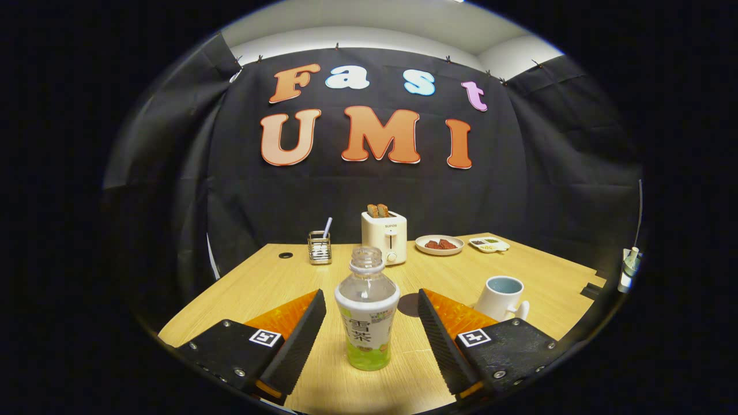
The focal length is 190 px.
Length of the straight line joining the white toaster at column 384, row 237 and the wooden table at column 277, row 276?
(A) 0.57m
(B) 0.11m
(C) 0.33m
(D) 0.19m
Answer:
(C) 0.33m
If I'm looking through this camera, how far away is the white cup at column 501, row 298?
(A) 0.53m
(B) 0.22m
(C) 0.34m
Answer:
(B) 0.22m
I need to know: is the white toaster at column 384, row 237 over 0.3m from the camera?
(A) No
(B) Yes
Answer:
(B) Yes
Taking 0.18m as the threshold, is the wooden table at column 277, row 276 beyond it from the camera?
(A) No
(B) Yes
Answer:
(B) Yes
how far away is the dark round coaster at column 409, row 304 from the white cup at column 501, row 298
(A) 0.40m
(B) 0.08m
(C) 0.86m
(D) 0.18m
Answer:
(D) 0.18m
